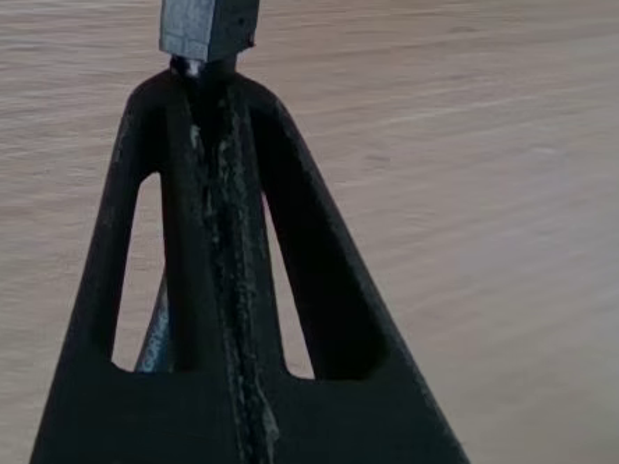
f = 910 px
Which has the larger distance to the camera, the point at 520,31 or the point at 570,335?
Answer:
The point at 570,335.
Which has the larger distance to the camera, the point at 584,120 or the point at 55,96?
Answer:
The point at 584,120.
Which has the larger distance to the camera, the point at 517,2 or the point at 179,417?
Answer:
The point at 517,2.
